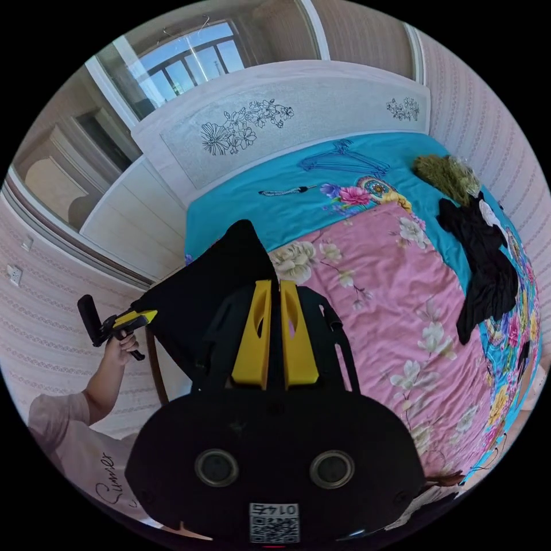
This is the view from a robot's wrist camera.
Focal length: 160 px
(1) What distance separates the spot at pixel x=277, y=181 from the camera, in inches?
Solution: 26.6 inches
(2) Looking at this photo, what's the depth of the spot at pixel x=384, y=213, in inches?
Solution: 19.9 inches
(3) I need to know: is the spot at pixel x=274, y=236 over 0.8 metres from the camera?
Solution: no
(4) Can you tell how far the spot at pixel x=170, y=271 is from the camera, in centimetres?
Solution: 137.1 centimetres
